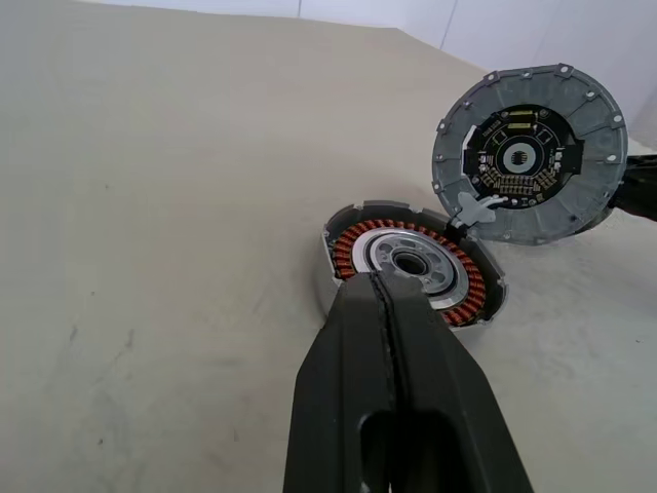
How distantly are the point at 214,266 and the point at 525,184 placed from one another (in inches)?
5.82

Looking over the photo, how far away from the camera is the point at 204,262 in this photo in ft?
0.613

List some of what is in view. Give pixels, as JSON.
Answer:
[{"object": "housing", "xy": [410, 269]}]

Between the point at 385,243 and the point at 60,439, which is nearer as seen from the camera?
the point at 60,439

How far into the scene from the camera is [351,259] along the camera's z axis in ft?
0.576

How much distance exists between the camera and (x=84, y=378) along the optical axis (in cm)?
13.6

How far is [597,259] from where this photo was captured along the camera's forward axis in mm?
256

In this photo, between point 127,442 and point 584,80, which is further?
point 584,80

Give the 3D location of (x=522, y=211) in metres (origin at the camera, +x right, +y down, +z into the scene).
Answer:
(0.089, -0.017, 0.185)

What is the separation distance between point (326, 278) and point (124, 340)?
0.080 meters

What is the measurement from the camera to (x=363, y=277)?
0.302 ft

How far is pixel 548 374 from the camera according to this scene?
0.173 metres

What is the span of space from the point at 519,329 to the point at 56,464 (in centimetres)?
18.7

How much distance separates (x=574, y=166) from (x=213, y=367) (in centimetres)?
16.9

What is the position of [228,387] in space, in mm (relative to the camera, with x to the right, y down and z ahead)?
(-35, 49, 141)

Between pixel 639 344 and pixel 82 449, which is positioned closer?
pixel 82 449

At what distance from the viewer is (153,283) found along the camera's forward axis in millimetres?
172

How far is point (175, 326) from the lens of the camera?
0.157 meters
